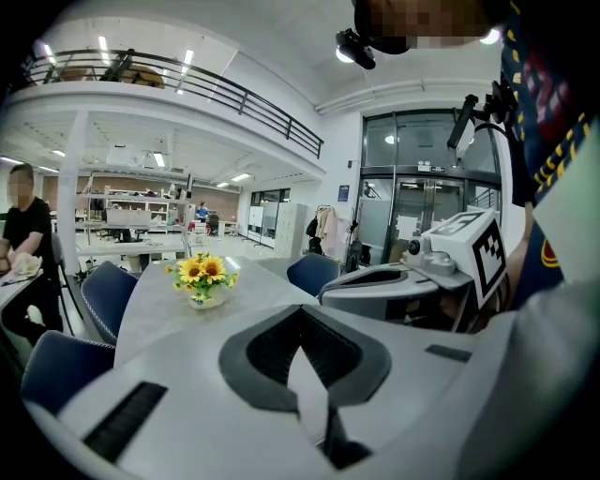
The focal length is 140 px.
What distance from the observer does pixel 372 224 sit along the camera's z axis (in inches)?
133.51

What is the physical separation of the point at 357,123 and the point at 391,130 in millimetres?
982

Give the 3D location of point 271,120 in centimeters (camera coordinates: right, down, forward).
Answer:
(-63.7, -269.0, 264.6)

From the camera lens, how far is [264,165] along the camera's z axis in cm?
378.0

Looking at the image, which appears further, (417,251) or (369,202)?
(369,202)

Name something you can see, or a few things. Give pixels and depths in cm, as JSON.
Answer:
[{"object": "sunflowers", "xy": [204, 279], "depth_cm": 36.1}]

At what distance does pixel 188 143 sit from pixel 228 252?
10.064 feet

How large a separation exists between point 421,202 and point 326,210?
7.592ft

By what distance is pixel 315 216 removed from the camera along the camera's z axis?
379.6 centimetres

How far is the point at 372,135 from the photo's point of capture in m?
3.289

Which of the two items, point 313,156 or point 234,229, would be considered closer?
point 313,156

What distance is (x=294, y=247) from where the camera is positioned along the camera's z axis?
434.7cm

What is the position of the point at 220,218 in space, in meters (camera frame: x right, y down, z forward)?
(-3.651, -0.899, 6.058)

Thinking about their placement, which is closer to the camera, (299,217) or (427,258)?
(427,258)

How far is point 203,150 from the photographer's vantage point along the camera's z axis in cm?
276.9

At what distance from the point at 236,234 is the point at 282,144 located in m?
4.926

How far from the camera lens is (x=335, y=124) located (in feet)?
12.211

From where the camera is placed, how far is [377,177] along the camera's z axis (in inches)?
130.16
